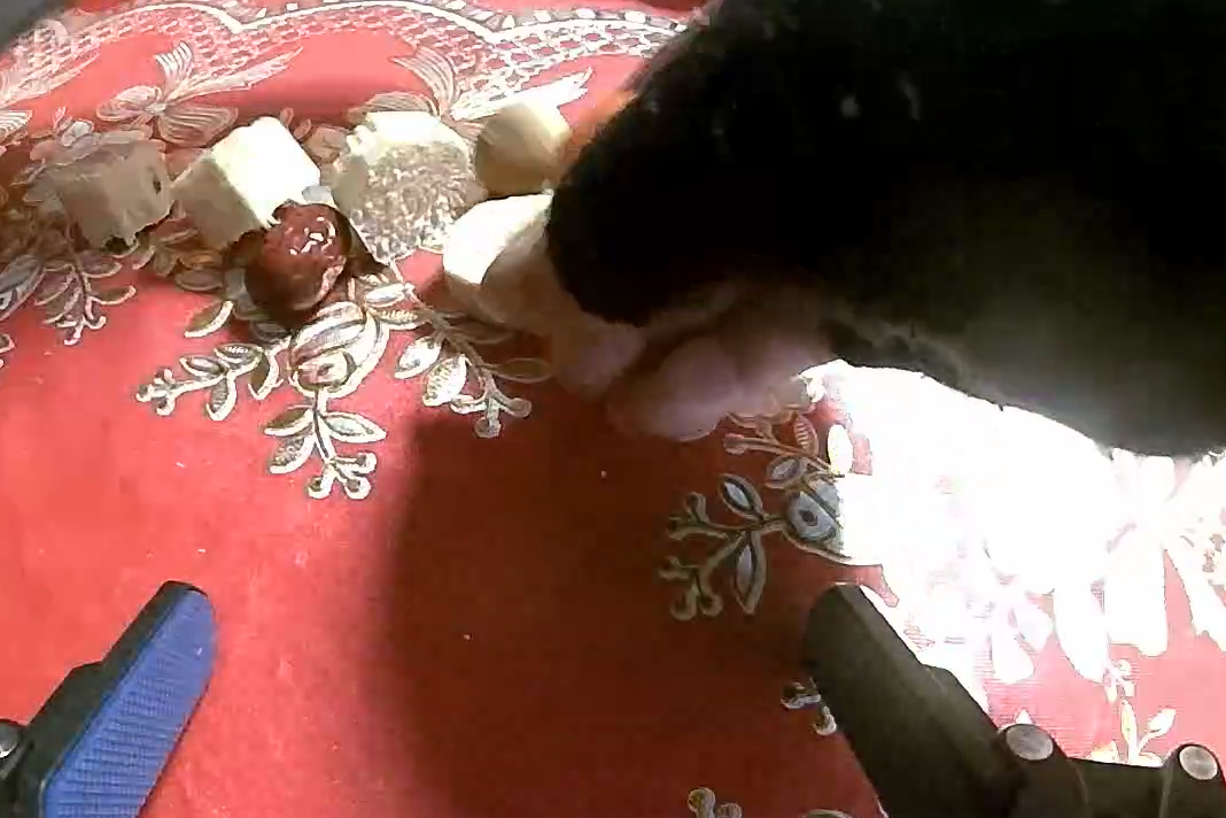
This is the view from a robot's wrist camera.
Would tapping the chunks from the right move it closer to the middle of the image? No
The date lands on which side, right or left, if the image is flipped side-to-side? Right
